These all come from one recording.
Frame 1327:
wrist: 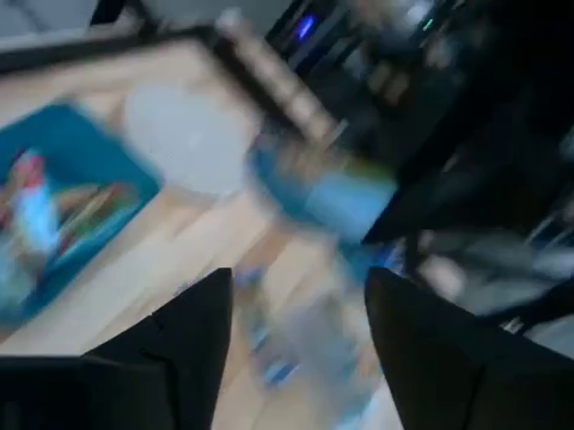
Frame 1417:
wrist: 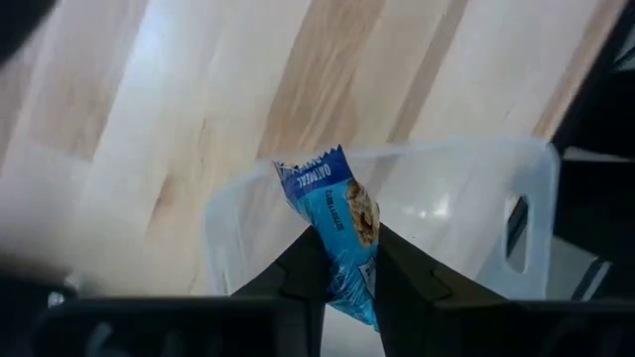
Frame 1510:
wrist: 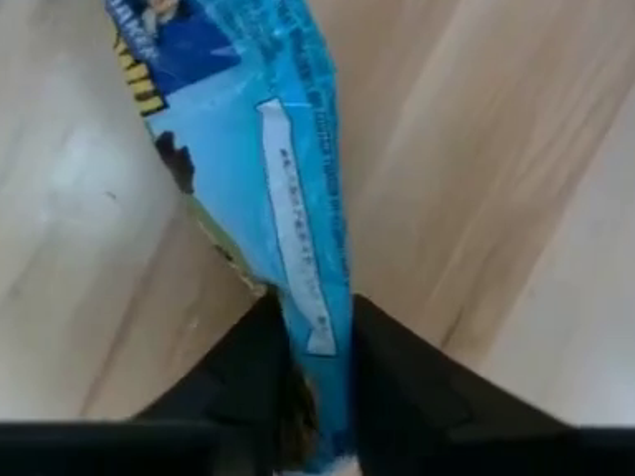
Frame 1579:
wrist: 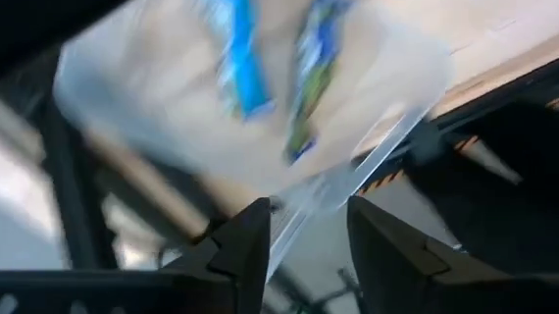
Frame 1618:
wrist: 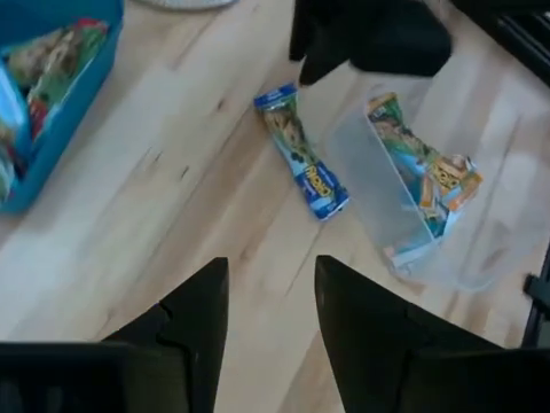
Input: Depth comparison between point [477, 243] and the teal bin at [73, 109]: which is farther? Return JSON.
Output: {"result": "point [477, 243]"}
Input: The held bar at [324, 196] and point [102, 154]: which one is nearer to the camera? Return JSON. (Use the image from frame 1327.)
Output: {"result": "held bar at [324, 196]"}
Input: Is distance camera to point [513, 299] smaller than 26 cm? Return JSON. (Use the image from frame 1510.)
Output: {"result": true}
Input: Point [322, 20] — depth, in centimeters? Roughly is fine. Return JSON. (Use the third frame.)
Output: {"result_cm": 11}
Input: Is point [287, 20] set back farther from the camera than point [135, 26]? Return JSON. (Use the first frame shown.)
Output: {"result": true}
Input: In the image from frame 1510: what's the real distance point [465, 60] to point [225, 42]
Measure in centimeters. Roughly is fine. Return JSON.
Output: {"result_cm": 6}
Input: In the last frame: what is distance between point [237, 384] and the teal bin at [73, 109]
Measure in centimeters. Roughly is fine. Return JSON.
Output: {"result_cm": 26}
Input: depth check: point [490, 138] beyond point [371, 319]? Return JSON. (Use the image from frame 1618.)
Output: {"result": true}
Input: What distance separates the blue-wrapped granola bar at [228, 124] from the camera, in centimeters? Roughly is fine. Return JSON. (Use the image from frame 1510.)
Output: {"result_cm": 9}
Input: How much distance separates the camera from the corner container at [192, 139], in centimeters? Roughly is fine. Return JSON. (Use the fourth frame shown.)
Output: {"result_cm": 30}
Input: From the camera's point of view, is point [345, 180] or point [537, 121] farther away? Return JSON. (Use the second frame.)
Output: {"result": "point [537, 121]"}
